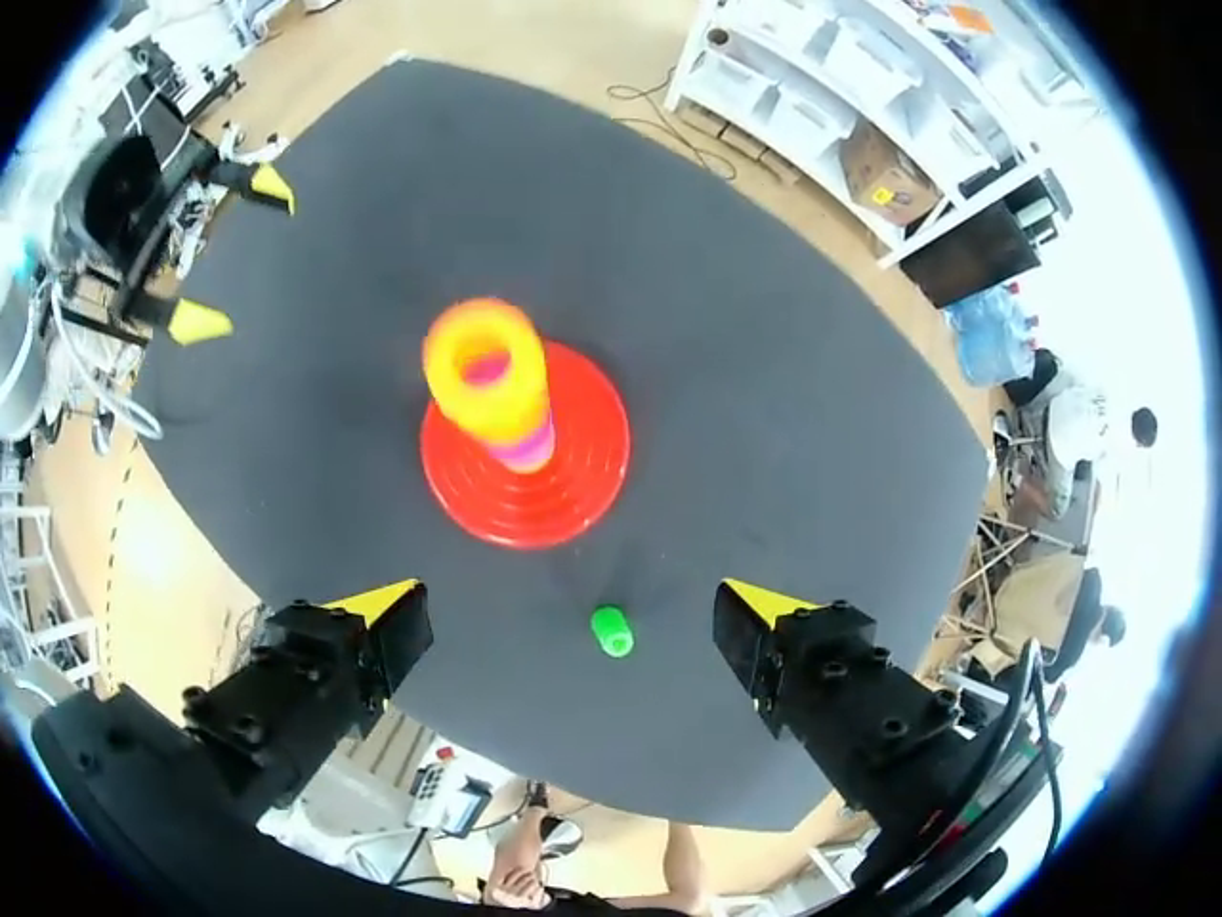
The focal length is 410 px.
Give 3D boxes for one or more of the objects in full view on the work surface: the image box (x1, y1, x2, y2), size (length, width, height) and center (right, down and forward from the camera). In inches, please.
- green cylinder: [590, 604, 634, 657], [1.2, 1.1, 2.1], [0.1, 5.4, 12.2] in

